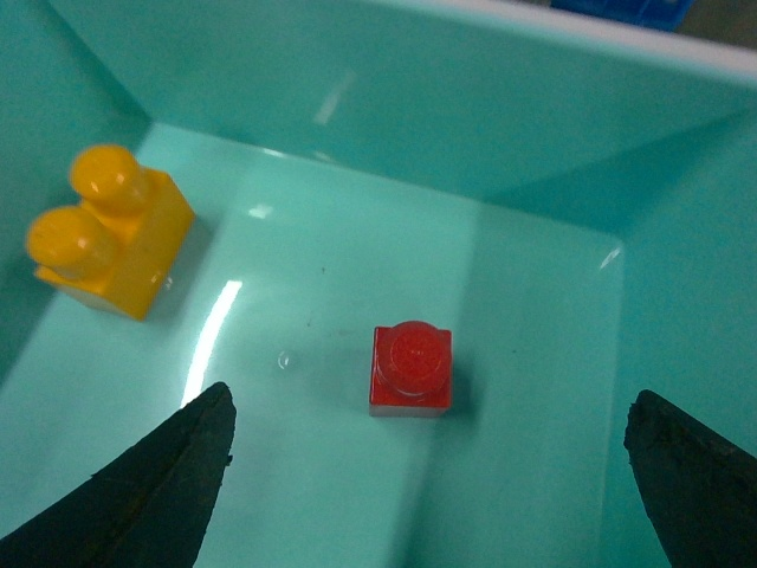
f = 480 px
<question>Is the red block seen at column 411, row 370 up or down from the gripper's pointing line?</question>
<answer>down</answer>
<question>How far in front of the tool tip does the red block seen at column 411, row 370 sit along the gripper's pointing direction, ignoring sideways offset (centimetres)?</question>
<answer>4.9cm</answer>
